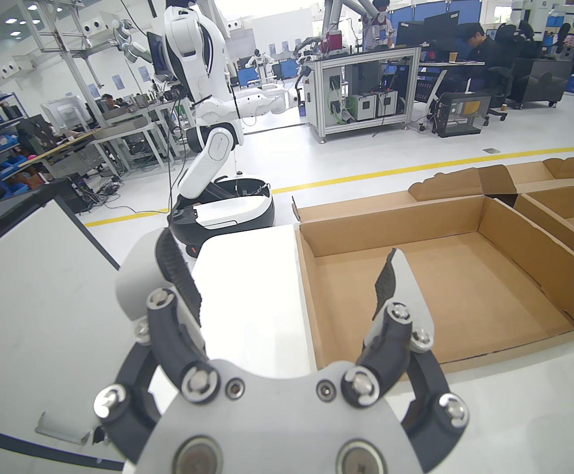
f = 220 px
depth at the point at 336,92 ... 2.57 m
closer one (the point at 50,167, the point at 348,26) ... the point at 50,167
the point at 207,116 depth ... 0.99 m
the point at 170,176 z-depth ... 2.71 m
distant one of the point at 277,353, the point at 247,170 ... the point at 247,170
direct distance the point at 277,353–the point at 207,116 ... 1.07 m
